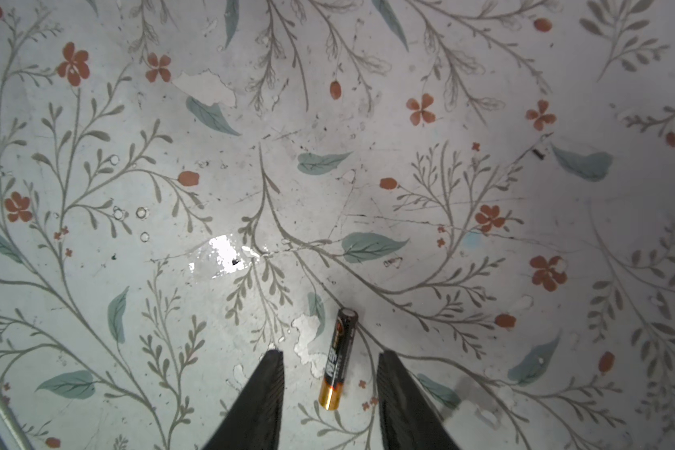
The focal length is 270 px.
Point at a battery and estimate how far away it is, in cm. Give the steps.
Location: (345, 325)
Edge pixels: (326, 409), (349, 309)
Span in pixels = √((349 - 326)² + (409 - 309)²) = 103 px
True span ≈ 4.5 cm
Depth = focal length × true span / span in pixels = 270 × 4.5 / 103 = 11.8 cm
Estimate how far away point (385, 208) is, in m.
0.132
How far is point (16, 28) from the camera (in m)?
0.142
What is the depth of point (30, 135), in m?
0.143
